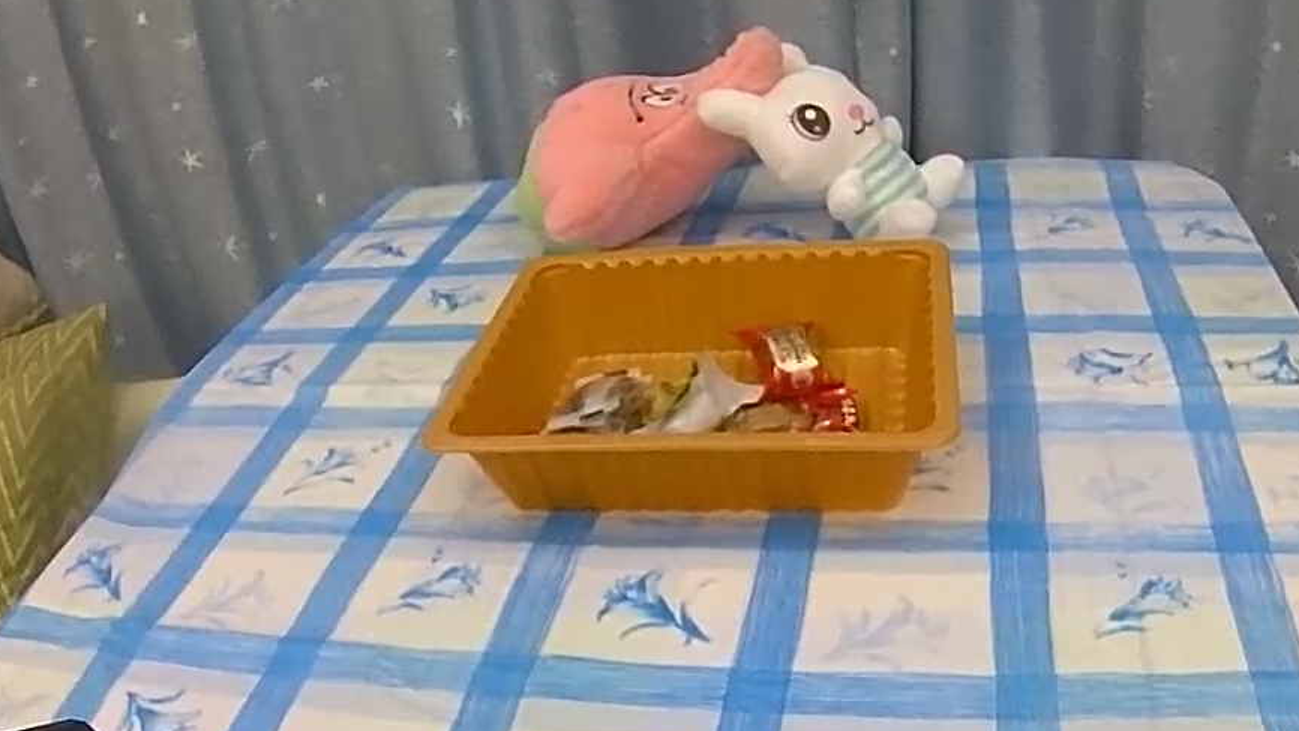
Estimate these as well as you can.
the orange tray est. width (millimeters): 269
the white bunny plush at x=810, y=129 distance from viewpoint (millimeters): 755
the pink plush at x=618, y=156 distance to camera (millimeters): 791
